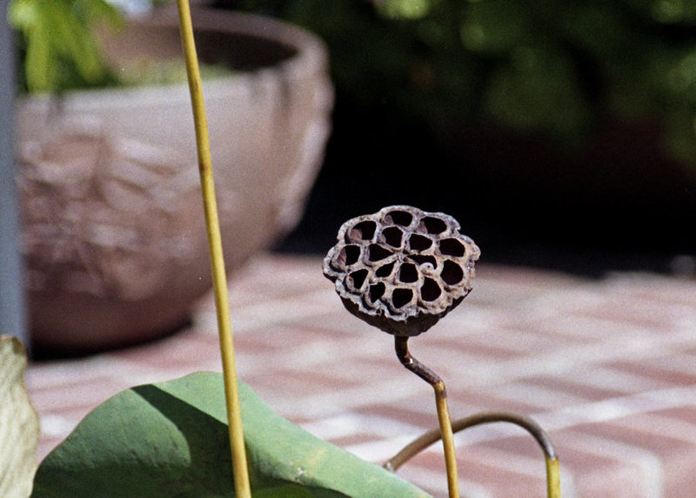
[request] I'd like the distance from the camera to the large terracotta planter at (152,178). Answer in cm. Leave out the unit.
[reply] 205.8
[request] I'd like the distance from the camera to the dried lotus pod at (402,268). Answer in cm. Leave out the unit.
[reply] 101.3
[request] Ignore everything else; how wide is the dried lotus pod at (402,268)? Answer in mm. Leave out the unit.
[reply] 92
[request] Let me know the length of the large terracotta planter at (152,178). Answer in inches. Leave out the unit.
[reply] 20.2
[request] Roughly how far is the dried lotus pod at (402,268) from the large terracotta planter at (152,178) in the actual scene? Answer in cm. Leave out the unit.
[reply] 108.6
